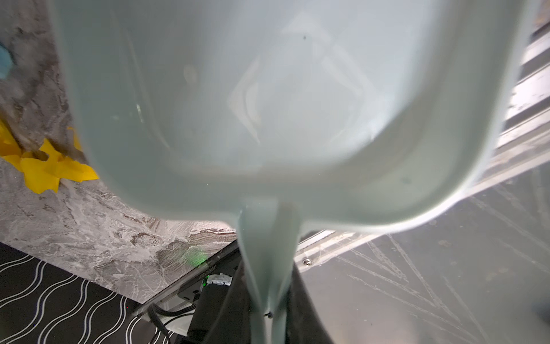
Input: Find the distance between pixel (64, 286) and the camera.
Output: 37.9 cm
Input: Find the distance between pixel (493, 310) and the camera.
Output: 24.7 cm
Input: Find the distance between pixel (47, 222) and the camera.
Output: 26.7 cm
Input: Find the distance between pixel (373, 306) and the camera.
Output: 27.9 cm
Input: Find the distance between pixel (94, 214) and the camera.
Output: 24.4 cm
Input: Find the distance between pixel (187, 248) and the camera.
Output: 26.2 cm
